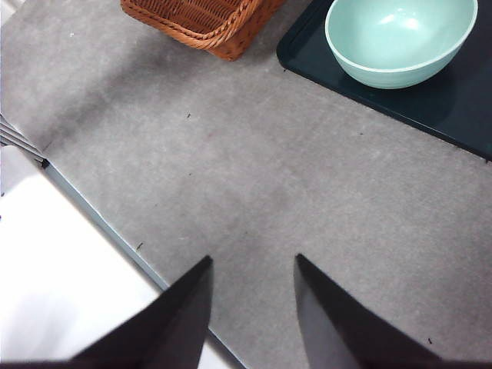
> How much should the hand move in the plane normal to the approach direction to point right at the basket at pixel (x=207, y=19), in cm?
left: 5.7 cm, up: 10.7 cm
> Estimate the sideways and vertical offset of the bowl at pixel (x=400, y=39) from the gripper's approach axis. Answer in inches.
right: 5.8 in, up: 3.2 in
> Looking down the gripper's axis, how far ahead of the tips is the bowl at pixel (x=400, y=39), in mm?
269 mm
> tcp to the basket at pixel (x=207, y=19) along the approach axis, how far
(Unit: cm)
39.0 cm
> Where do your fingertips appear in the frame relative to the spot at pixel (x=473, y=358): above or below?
above
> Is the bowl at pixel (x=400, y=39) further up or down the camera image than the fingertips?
up
